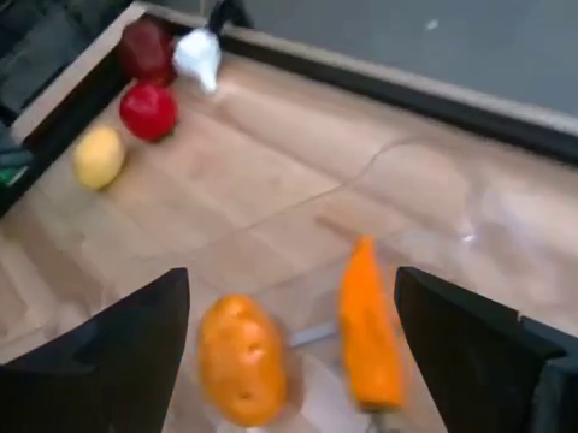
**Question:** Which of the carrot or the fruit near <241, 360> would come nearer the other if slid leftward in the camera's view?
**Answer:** the carrot

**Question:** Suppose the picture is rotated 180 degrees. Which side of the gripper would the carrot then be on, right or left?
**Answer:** left

